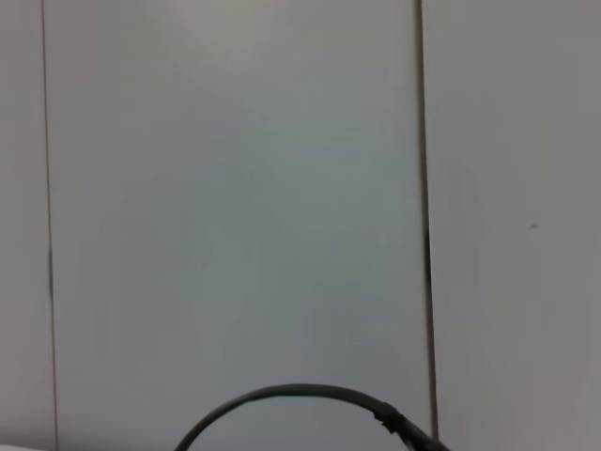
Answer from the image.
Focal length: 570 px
Seen from the camera, which is farther off, the spot at pixel (95, 145) or the spot at pixel (400, 269)? Return JSON. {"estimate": "spot at pixel (95, 145)"}
Am I right that the spot at pixel (36, 72) is closer to the camera than the spot at pixel (399, 150), or not? Return JSON. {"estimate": false}
The spot at pixel (400, 269) is how far from the spot at pixel (399, 150), in m? Return JSON. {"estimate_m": 0.094}
Find the distance between the spot at pixel (115, 195) and the camera. [m] Return JSON. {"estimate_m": 0.563}
what is distance of the spot at pixel (132, 251) to the camera
[m] Return JSON. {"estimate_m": 0.557}
